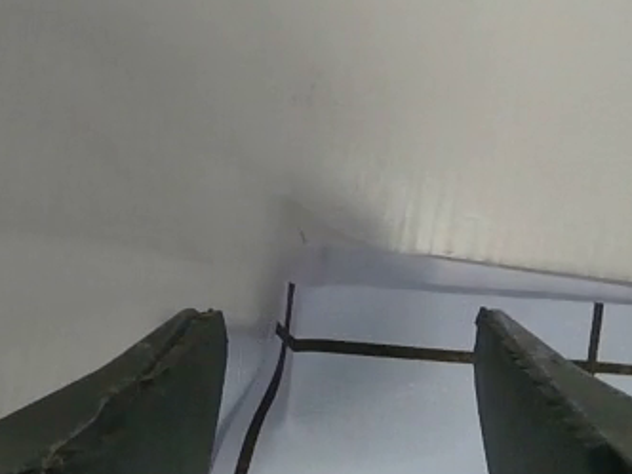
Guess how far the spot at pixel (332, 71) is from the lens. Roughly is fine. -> Approx. 17 cm.
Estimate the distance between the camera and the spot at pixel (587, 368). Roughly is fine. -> Approx. 19 cm.
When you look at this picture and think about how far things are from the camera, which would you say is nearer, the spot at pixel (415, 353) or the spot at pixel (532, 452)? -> The spot at pixel (532, 452).
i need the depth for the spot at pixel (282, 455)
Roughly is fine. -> Approx. 18 cm.
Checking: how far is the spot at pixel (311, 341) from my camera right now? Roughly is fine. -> Approx. 18 cm.
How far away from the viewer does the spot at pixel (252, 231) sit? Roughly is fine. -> Approx. 17 cm.
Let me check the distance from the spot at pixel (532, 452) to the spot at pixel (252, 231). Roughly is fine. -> Approx. 9 cm.
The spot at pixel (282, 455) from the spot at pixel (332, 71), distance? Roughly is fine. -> Approx. 9 cm.
